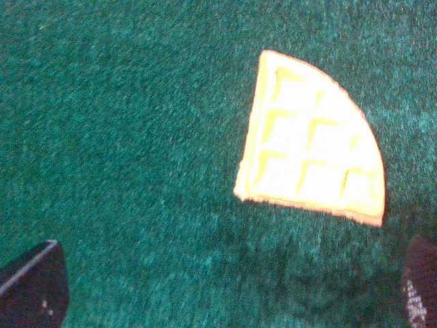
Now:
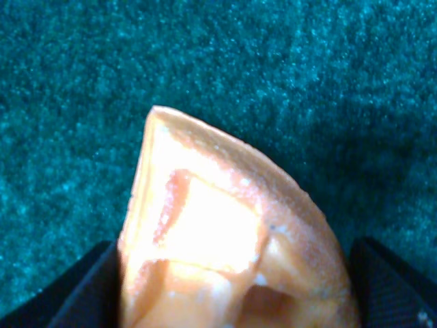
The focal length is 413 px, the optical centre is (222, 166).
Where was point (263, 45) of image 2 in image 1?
[309, 23]
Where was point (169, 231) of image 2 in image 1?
[277, 96]
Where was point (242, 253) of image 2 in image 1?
[308, 100]
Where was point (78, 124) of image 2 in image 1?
[226, 72]
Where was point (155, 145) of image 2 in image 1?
[267, 60]
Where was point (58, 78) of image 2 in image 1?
[217, 52]
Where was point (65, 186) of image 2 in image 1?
[221, 103]
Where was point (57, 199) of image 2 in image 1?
[218, 110]
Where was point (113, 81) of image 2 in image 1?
[240, 50]
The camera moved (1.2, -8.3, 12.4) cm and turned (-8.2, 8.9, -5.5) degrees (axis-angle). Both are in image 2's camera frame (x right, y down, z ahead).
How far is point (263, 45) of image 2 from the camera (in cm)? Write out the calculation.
Same point in image 1: (309, 23)
Lens distortion: small
Corrected for the turn = (309, 23) rotated by (8.2, -8.9, 5.5) degrees = (263, -36)
Shift in y = -36 - 45 = -81 px
Pixels from centre = -36 - 166 = -202 px
Depth = (focal length × move down - pixels from centre × move ahead) / shift = (413 × (-8.3) - (-202) × 12.4) / (-81) = (-3427.9 - (-2504.8)) / (-81) = -923.1 / (-81) = 11.4 cm
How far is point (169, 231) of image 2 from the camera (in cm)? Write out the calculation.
Same point in image 1: (277, 96)
Lens distortion: small
Corrected for the turn = (277, 96) rotated by (8.2, -8.9, 5.5) degrees = (223, 37)
Shift in y = 37 - 231 = -194 px
Pixels from centre = 37 - 166 = -129 px
Depth = (focal length × move down - pixels from centre × move ahead) / shift = (413 × (-8.3) - (-129) × 12.4) / (-194) = (-3427.9 - (-1599.6)) / (-194) = -1828.3 / (-194) = 9.4 cm
